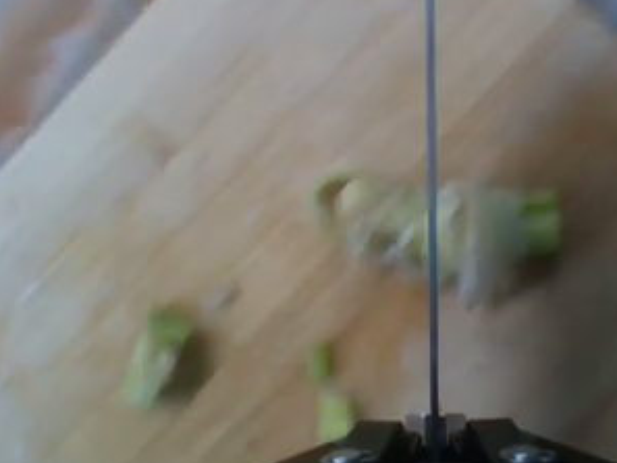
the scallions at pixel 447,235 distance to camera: 298 mm
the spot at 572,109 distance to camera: 287 mm
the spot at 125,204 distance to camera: 320 mm
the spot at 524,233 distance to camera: 295 mm
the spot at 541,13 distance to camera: 284 mm
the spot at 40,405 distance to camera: 337 mm
